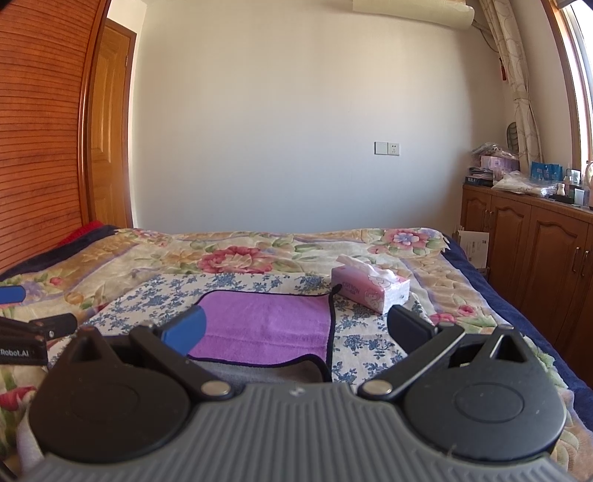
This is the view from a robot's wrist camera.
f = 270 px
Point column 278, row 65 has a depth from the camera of 159 cm.
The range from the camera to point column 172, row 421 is 4 cm.
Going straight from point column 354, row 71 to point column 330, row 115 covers 38 cm.
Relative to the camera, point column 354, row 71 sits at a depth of 156 cm.
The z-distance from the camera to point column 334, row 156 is 175 cm.
